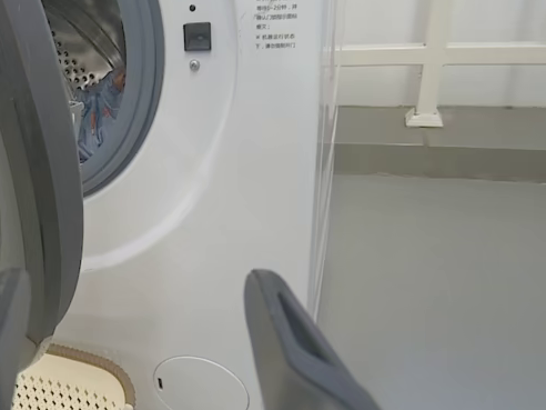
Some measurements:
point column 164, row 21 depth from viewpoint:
41 cm
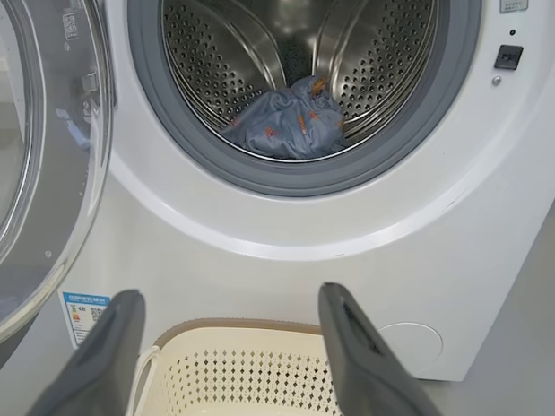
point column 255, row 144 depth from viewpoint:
60 cm
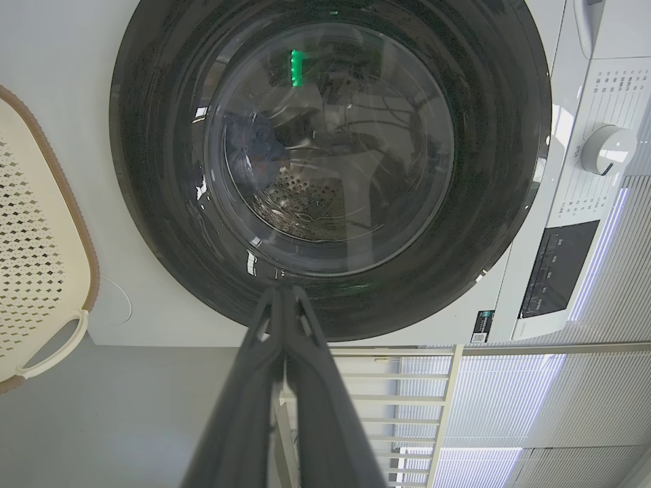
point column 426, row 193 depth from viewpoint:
39 cm
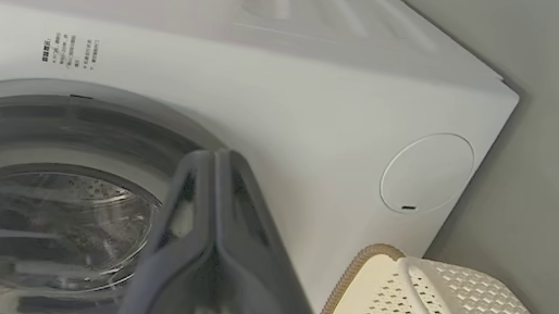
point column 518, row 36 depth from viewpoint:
60 cm
